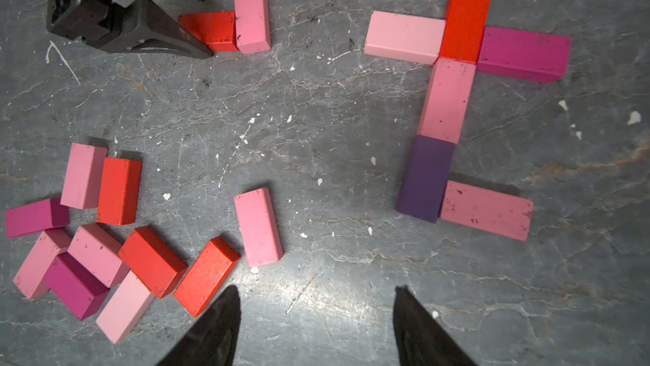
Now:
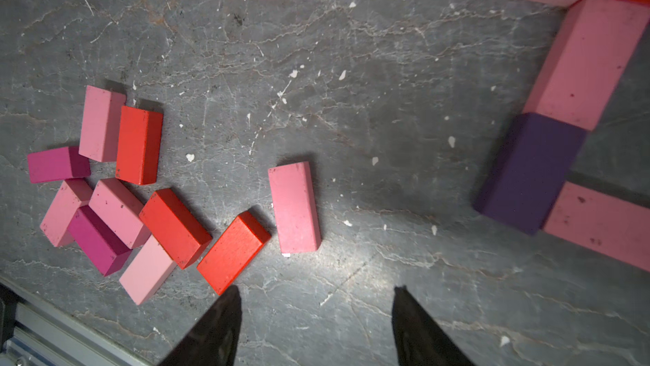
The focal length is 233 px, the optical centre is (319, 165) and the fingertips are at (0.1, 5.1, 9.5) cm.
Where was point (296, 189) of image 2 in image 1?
[258, 210]
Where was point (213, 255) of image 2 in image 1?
[189, 280]
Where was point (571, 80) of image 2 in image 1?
[438, 111]
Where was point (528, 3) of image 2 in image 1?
[408, 62]
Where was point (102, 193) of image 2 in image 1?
[82, 237]
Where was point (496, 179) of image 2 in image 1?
[404, 184]
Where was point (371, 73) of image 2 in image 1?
[310, 115]
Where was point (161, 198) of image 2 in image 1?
[140, 235]
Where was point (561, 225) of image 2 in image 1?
[450, 212]
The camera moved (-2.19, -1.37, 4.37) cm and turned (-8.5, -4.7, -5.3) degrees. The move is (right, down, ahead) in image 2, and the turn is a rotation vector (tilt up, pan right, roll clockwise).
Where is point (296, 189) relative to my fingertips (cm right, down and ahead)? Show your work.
Match in image 1: (258, 210)
Lens distortion: small
Corrected for the turn = (258, 210) rotated by (8.5, 4.7, 5.3) degrees = (277, 170)
Disparity in x = 277 - 296 = -19 px
Pixels from centre = 277 - 319 = -42 px
Depth = (focal length · move right - pixels from centre · move ahead) / disparity = (233 · (-2.19) - (-42) · 4.37) / (-19) = (-510.27 - (-183.54)) / (-19) = -326.73 / (-19) = 17.2 cm
Right of the camera = (x - centre x) · depth / focal length = (296 - 319) · 17.2 / 233 = -1.7 cm
Down from the camera = (y - centre y) · depth / focal length = (189 - 165) · 17.2 / 233 = 1.8 cm
From the fingertips = (right, down, depth) - fingertips = (-1.7, 1.8, 17.2) - (0.1, 5.1, 9.5) = (-1.8, -3.3, 7.7) cm
Would the fingertips close on that exact spot? no
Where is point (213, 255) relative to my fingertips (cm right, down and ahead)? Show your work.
Match in image 1: (189, 280)
Lens distortion: small, but non-square pixels can throw off triangulation
Estimated depth ≈ 18.5 cm
Right of the camera ≈ -8.4 cm
Down from the camera ≈ 6.7 cm
From the fingertips = (right, down, depth) - fingertips = (-8.4, 6.7, 18.5) - (0.1, 5.1, 9.5) = (-8.5, 1.6, 9.0) cm
Would the fingertips close on that exact spot? no
